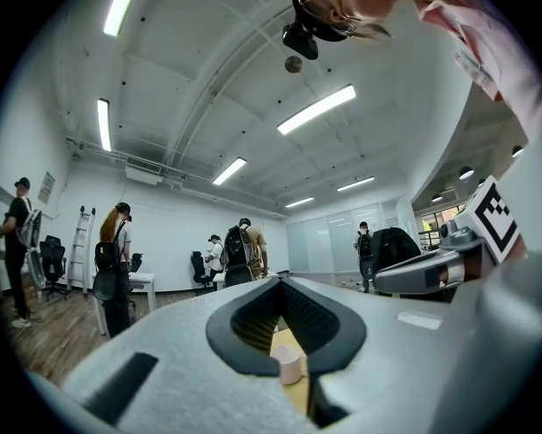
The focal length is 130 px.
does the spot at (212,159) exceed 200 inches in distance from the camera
Nope
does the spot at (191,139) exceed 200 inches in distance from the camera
Nope
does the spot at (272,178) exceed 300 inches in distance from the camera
Nope
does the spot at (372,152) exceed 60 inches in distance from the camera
Yep
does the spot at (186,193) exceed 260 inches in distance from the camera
Nope
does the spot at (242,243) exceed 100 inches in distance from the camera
Nope
